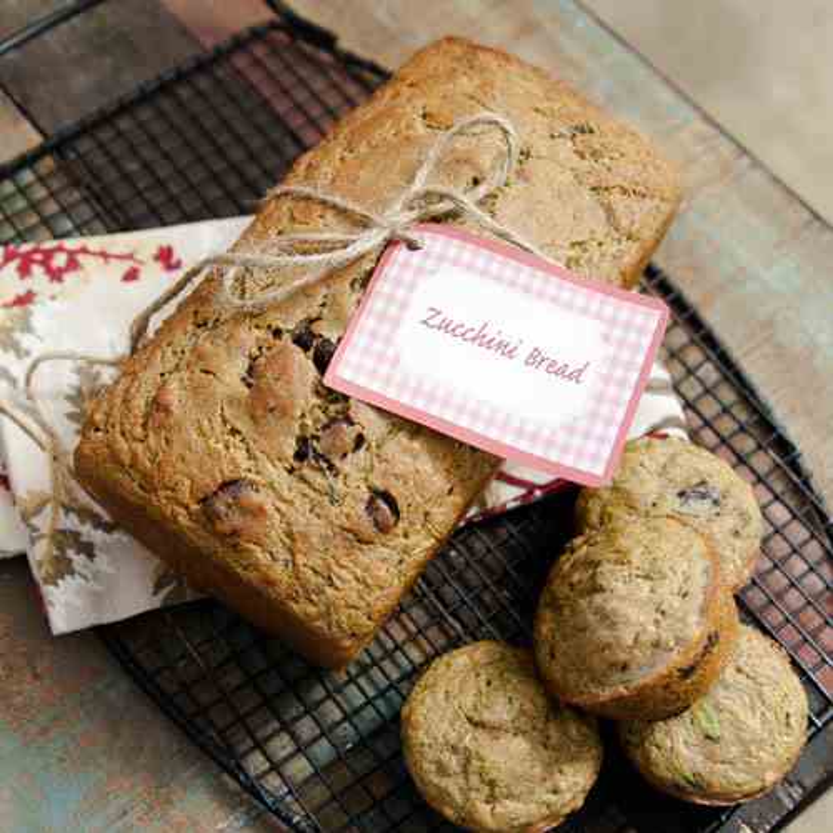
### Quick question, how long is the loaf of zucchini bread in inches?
Approximately 7.5 in.

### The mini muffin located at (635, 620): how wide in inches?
Approximately 2.4 in.

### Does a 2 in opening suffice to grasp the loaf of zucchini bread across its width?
No.

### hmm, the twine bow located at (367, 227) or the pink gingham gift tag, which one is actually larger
The twine bow.

